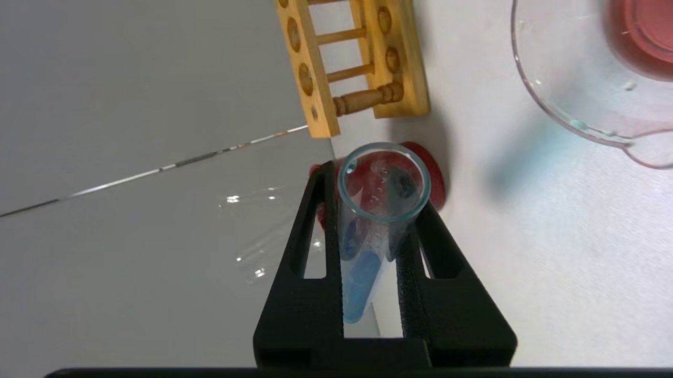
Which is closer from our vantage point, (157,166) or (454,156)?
(454,156)

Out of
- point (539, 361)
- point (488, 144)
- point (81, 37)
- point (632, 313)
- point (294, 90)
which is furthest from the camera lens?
point (294, 90)

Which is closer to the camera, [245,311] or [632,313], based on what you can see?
[632,313]

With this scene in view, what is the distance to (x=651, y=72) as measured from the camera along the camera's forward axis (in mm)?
134

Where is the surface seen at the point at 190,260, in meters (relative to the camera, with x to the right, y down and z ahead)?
(-0.174, 0.090, 0.413)

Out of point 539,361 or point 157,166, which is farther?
point 157,166

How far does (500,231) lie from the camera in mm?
240

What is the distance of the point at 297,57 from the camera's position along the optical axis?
23.5cm

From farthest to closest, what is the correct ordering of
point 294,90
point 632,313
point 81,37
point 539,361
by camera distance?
point 294,90
point 81,37
point 539,361
point 632,313

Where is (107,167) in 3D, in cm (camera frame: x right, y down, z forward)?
(-24.2, -2.1, 36.1)

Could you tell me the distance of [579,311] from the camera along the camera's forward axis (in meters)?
0.202

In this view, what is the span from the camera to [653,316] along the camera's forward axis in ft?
0.542

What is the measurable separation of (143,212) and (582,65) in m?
0.410

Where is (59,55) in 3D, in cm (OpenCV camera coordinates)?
(-27.0, -12.9, 33.1)

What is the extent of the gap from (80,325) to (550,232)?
463 millimetres

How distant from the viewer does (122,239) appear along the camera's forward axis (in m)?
0.378

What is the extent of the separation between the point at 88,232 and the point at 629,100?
456 millimetres

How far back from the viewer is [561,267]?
20.3 centimetres

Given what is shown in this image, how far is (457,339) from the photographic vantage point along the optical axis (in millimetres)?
66

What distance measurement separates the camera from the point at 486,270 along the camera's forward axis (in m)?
0.268

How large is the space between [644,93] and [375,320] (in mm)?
491

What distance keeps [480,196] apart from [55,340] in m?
0.455

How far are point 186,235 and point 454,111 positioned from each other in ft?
1.085
